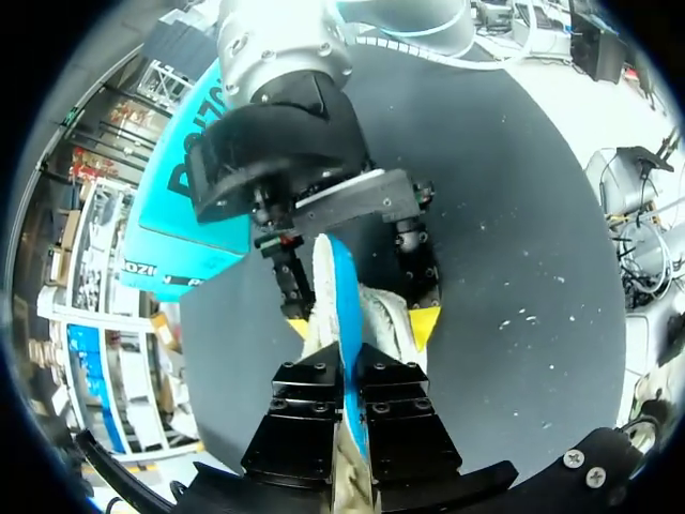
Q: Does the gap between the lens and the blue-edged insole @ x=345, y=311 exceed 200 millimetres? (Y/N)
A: N
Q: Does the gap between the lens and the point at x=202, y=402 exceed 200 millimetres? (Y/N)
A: Y
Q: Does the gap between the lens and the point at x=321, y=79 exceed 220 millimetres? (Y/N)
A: N
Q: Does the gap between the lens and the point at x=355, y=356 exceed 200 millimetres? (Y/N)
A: N
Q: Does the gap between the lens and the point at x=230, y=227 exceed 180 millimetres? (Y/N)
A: Y
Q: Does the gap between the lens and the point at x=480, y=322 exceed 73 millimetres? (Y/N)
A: Y
